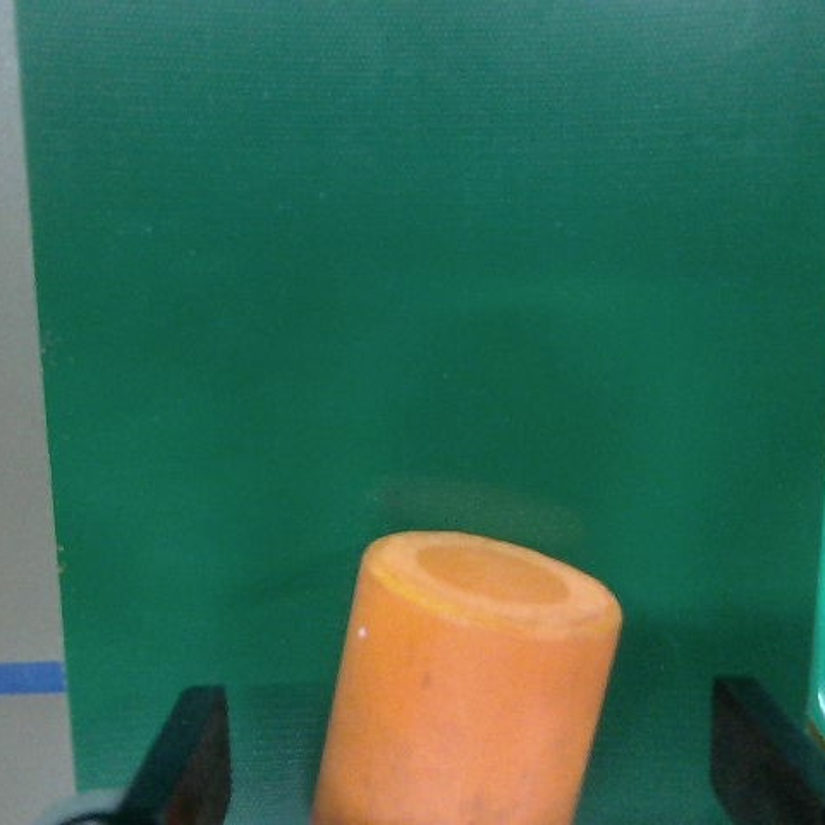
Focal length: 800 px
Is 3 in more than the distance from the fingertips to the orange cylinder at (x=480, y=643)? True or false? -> true
